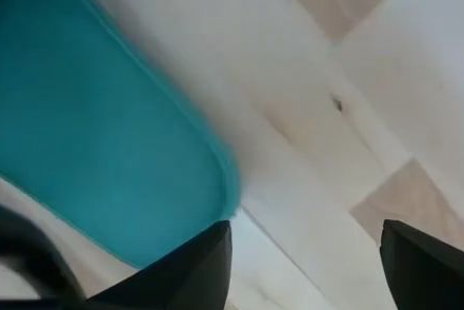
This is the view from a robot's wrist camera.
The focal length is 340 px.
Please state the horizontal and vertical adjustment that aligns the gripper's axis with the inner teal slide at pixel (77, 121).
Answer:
Left: 116 mm; up: 21 mm.
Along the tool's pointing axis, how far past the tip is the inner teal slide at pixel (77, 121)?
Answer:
81 mm.
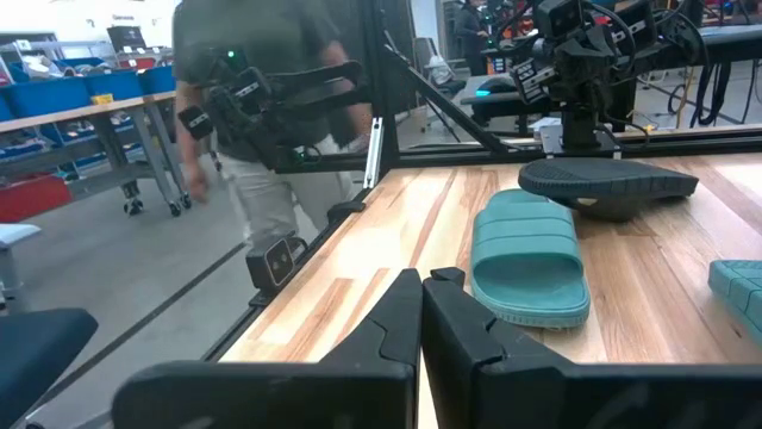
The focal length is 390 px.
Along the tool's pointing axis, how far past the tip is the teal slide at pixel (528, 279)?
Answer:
208 mm.
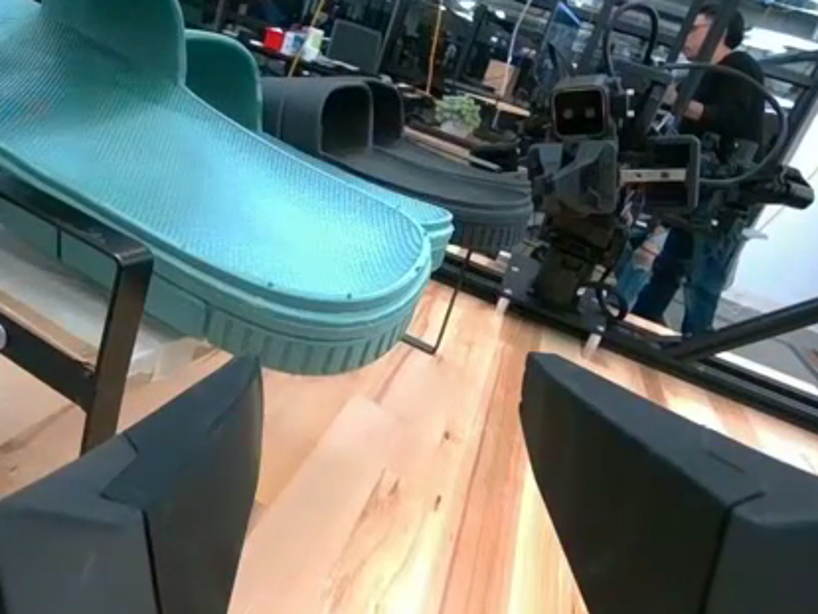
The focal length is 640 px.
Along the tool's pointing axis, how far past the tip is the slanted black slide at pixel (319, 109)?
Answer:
273 mm.
